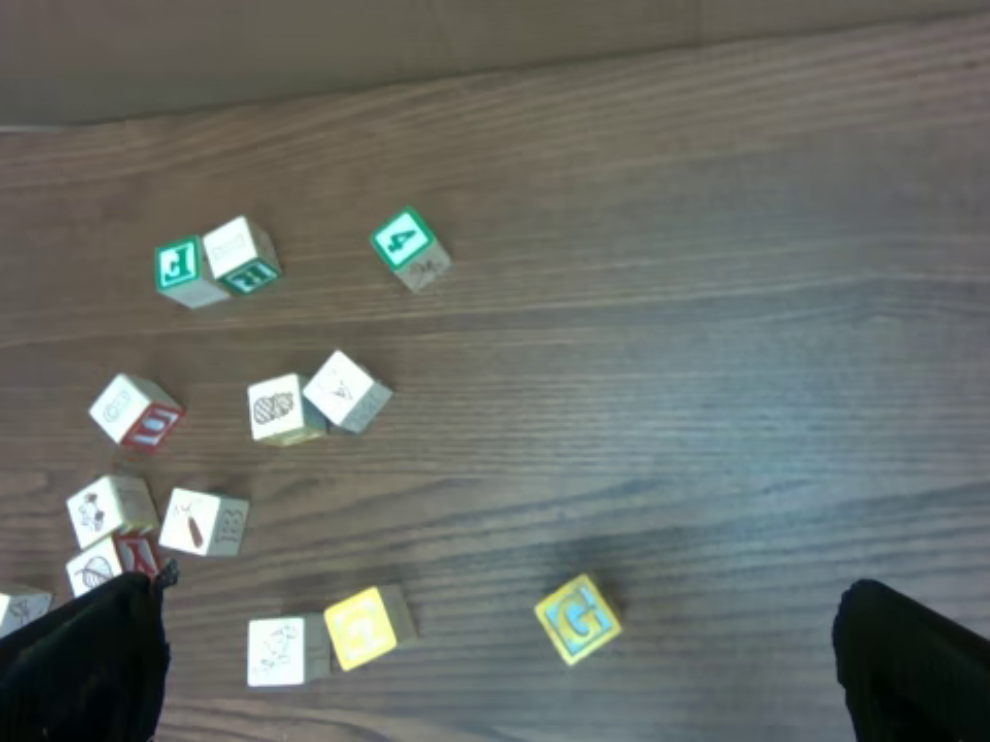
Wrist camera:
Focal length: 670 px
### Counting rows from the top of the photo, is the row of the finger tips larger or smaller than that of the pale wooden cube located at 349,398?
Larger

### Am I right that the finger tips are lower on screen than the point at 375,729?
Nope

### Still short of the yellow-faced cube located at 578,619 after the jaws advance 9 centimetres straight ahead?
Yep

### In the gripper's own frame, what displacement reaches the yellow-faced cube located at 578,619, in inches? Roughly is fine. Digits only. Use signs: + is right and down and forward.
(1, 6, 6)

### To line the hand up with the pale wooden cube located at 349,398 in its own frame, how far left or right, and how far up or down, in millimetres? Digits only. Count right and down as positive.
(-89, 89)

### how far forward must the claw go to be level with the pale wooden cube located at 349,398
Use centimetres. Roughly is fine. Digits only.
24

